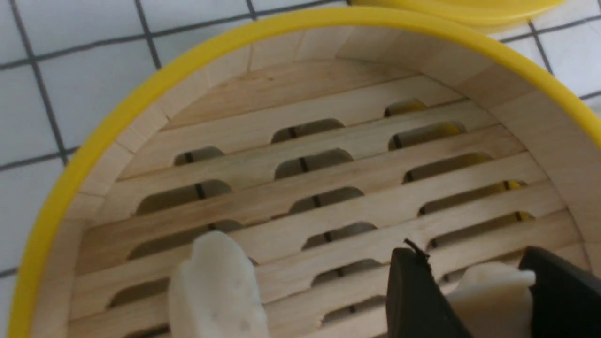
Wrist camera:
I wonder if pixel (431, 104) is further away from the camera than pixel (85, 299). Format: JSON
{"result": true}

How far does pixel (427, 132) lie from the point of view of this shot? Answer in cm. Format: JSON
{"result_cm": 19.6}

Pixel (42, 178) — depth? Answer in cm. Format: JSON
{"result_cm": 17.3}

How far does pixel (12, 217) lie from the point of view of this shot? Answer in cm. Format: JSON
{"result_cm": 16.9}

Camera-to-pixel (8, 254) range? Answer in cm. Format: JSON
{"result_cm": 16.7}

Tell me how far into the scene pixel (46, 157) sits, measured from the camera. Answer in cm. Format: JSON
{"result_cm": 17.5}

how far is pixel (431, 104) from pixel (8, 254) in real life
Answer in cm. Format: JSON
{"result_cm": 18.8}

Estimate the real-world distance between pixel (12, 217) and pixel (46, 157). Answer in cm. Format: JSON
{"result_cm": 2.7}

